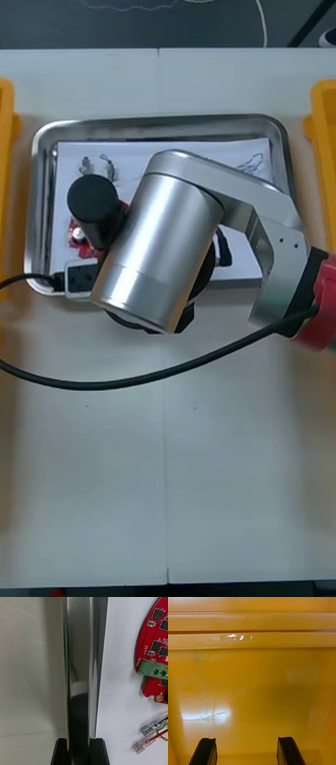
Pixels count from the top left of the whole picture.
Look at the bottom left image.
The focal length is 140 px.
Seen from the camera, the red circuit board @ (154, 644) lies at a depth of 11.7 centimeters.
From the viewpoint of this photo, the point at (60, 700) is 12.2 centimeters away.
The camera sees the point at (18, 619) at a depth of 9.1 centimeters.
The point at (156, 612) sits 10.7 centimeters from the camera.
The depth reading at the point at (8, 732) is 12.4 centimeters.
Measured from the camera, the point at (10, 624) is 9.2 centimeters away.
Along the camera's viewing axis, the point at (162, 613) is 10.7 centimeters out.
